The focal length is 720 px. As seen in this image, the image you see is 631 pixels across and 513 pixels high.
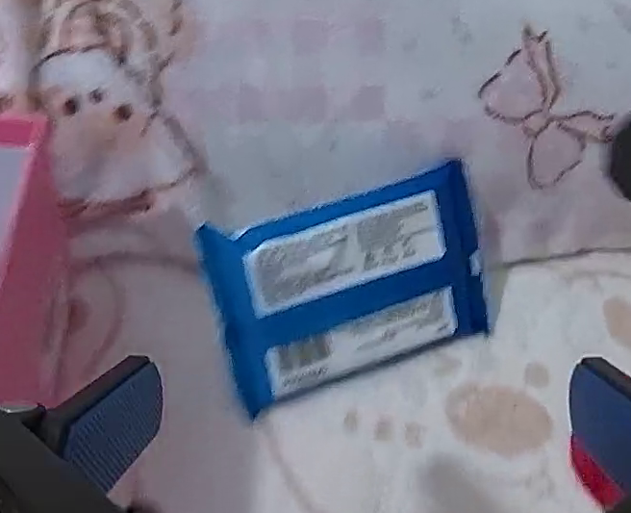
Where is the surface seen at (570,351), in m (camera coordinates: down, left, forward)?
(0.049, -0.126, 0.338)

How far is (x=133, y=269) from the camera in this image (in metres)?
0.338

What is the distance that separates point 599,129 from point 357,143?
0.119m

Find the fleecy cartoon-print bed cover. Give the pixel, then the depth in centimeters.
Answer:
(505,423), 31.1 centimeters

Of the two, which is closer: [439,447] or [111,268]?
[439,447]

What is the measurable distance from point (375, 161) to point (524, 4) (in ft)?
0.332

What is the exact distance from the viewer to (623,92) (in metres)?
0.318

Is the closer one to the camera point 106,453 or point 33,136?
point 106,453

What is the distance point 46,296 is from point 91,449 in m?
0.164

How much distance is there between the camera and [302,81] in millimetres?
307

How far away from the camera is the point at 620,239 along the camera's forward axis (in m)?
0.369

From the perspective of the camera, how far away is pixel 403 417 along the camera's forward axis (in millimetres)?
309

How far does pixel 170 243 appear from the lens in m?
0.329

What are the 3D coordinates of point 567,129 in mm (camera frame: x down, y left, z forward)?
(-59, -119, 322)

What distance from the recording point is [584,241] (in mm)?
365

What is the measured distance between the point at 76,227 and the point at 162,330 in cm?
6.3

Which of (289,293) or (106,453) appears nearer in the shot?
(106,453)

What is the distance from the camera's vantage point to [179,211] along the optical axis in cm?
31.8
